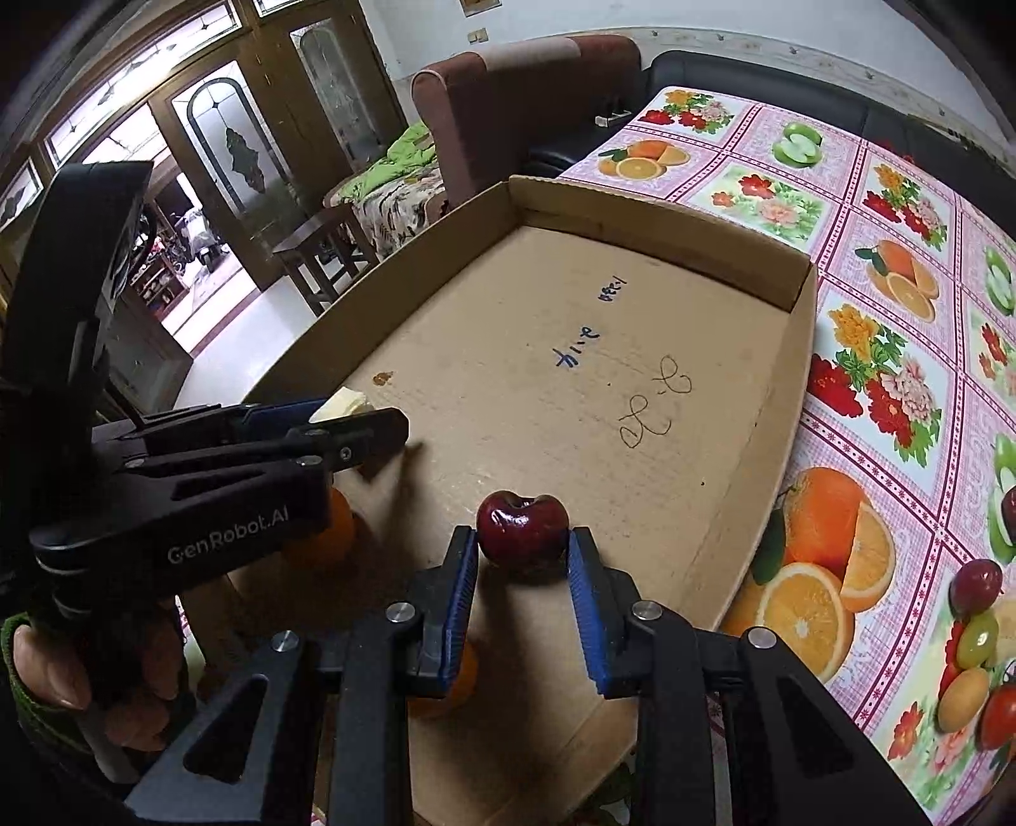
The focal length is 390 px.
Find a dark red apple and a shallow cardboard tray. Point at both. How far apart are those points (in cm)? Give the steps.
Dark red apple: pixel (520, 532), depth: about 11.4 cm
Shallow cardboard tray: pixel (453, 333), depth: about 20.1 cm
Offset across the image: about 9.0 cm
Depth offset = 20.1 - 11.4 = 8.7 cm
Distance = sqrt(offset across the image^2 + depth offset^2) = sqrt(9.0^2 + 8.7^2) = 12.5 cm
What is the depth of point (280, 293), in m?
2.148
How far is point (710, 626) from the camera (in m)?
0.081
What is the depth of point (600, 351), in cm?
17.4
